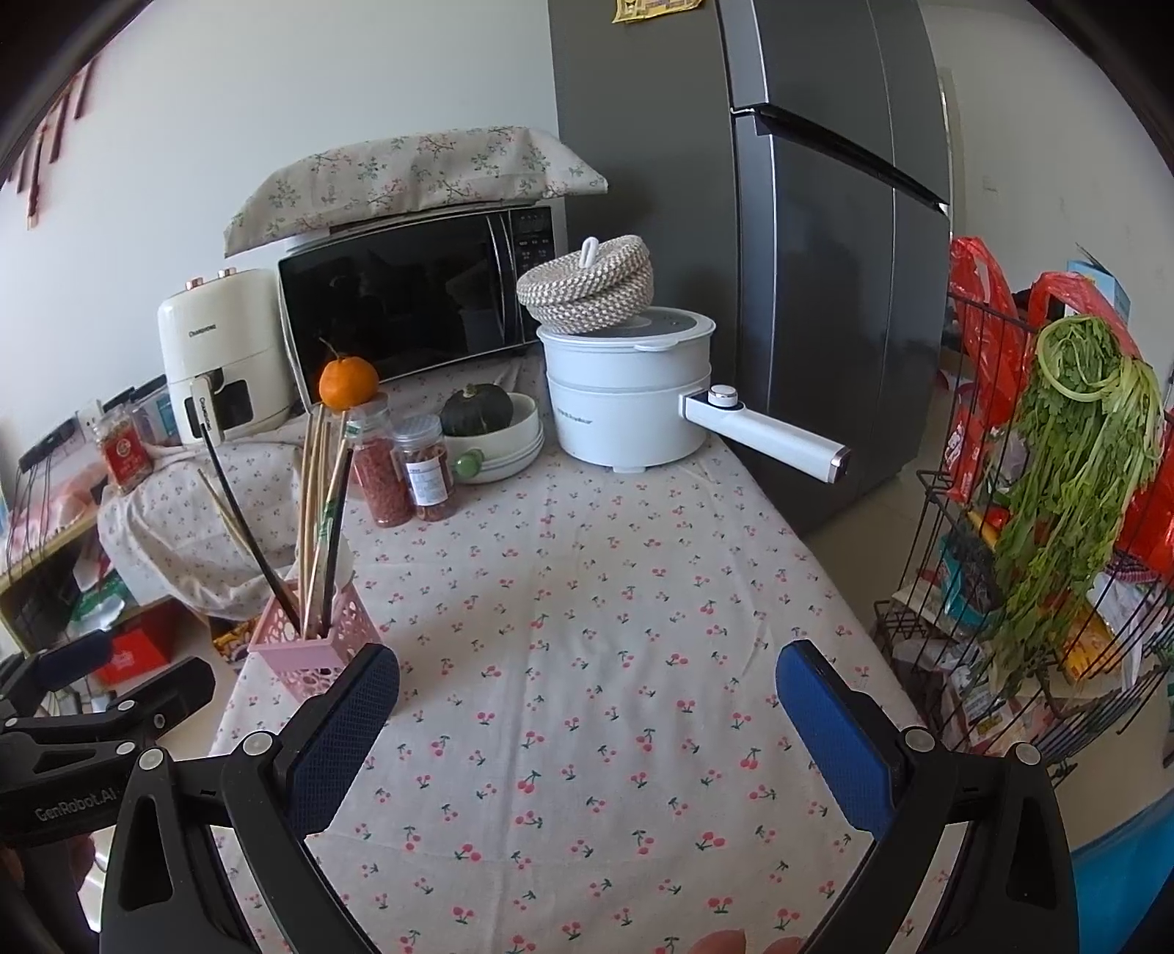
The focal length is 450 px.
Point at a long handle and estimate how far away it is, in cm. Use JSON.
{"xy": [821, 459], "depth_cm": 40.1}
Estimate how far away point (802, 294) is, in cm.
55.9
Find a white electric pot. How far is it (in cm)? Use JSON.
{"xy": [633, 402], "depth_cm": 51.7}
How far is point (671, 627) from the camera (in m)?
0.373
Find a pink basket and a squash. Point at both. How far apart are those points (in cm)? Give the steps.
Pink basket: pixel (307, 667), depth ≈ 26.1 cm
Squash: pixel (478, 409), depth ≈ 56.0 cm
Difference across the image ≈ 25.1 cm
Depth difference = 56.0 − 26.1 = 29.9 cm
Distance = √(difference across the image² + depth difference²) = √(25.1² + 29.9²) = 39.0 cm
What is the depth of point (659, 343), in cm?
46.6
